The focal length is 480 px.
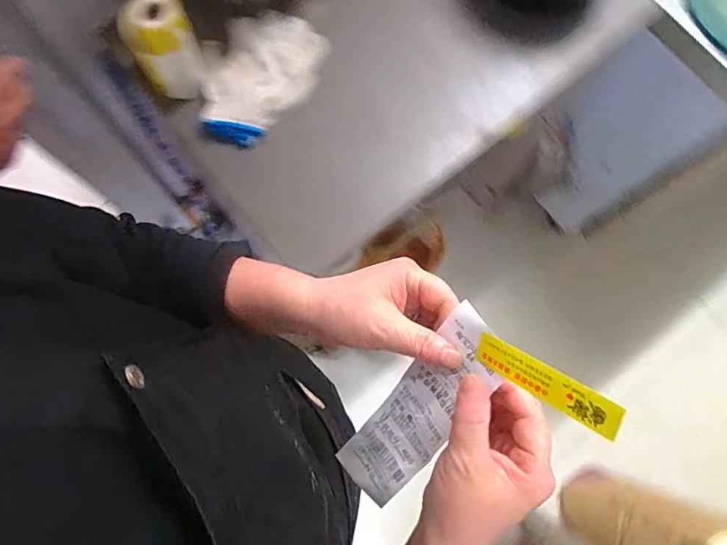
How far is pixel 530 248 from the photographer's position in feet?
4.825

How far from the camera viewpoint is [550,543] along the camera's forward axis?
1093 mm

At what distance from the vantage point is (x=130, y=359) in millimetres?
240

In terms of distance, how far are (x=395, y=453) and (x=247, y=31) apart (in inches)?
23.77

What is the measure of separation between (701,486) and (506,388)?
5.255 feet

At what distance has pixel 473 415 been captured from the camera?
0.943ft

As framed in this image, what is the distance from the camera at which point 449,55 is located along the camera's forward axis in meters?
0.807

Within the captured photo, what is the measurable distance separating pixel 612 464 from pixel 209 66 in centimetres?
149.8

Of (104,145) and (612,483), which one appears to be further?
(612,483)

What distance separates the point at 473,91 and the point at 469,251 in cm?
80.5

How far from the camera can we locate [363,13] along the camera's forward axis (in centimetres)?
78.3

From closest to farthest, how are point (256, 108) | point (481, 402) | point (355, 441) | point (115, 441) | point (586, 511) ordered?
point (115, 441)
point (481, 402)
point (355, 441)
point (256, 108)
point (586, 511)

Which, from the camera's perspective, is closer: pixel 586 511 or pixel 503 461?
pixel 503 461

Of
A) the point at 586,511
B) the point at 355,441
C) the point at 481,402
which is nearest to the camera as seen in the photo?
the point at 481,402

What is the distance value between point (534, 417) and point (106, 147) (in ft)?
3.162

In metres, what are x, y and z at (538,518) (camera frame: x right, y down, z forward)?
(0.423, 0.599, 1.174)

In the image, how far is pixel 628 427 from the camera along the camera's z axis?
1.527m

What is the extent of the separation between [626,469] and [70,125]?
1690 mm

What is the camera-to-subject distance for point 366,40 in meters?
0.793

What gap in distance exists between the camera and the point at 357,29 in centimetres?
78.6

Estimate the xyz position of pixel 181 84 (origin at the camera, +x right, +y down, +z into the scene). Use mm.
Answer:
(-260, -268, 670)

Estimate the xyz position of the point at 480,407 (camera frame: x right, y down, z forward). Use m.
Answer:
(0.070, 0.080, 0.287)

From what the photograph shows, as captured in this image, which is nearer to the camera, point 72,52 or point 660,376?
point 72,52
